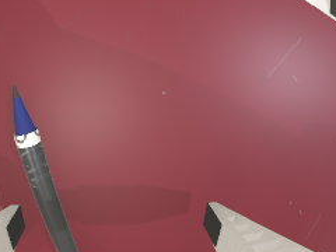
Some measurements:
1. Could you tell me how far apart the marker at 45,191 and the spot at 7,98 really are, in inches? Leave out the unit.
2.1
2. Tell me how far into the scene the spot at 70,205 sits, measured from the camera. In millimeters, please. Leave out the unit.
127
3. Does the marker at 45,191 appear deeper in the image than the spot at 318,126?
no
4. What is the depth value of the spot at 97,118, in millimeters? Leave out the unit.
117
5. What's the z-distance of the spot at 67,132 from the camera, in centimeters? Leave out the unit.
11.5
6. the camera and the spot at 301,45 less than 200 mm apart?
yes
